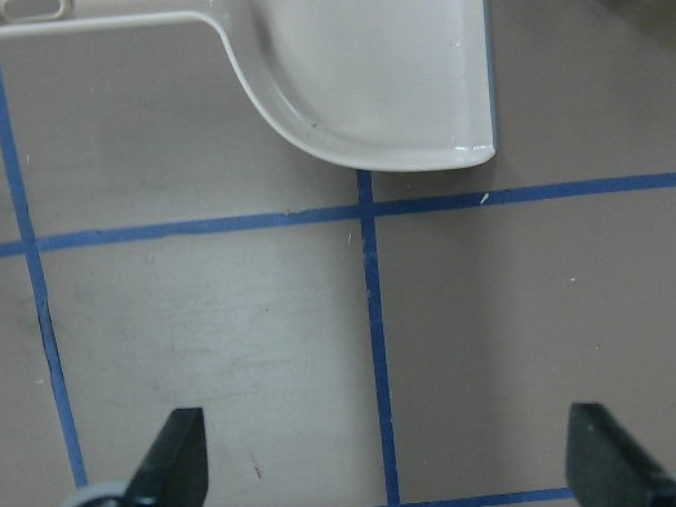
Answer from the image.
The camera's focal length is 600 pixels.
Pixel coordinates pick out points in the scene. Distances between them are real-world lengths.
range the spot at [97, 13] to the spot at [475, 493]	42 cm
range the spot at [195, 230] to the spot at [632, 484]	36 cm
range the spot at [367, 465] to the spot at [610, 275]	23 cm
the spot at [97, 13] range from camera	33 cm
the spot at [302, 346] z distance from camera	44 cm
the spot at [475, 493] z-depth	47 cm
